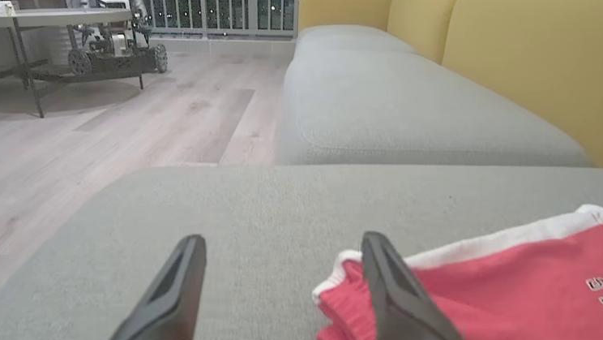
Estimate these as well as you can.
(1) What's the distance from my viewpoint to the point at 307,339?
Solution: 10.1 in.
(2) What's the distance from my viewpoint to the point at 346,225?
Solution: 14.7 in.
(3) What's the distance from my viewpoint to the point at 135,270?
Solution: 12.5 in.
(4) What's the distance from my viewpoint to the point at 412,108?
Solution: 32.1 in.
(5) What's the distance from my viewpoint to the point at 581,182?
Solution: 18.8 in.
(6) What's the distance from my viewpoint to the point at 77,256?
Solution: 13.4 in.
